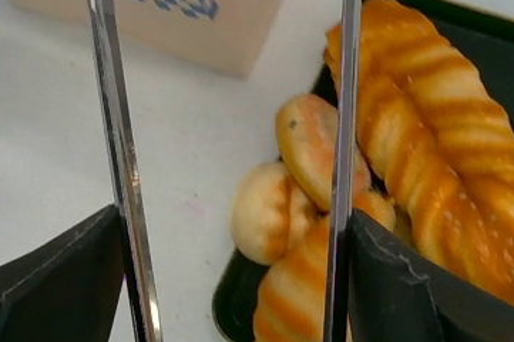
Suppose the image is cut down the middle and the two halves trade places. Would the brown croissant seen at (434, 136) then sit in the left-hand half?
1. yes
2. no

1

When listing objects in order starting from the image's right edge, does the brown croissant come after or before the gripper?
1. after
2. before

2

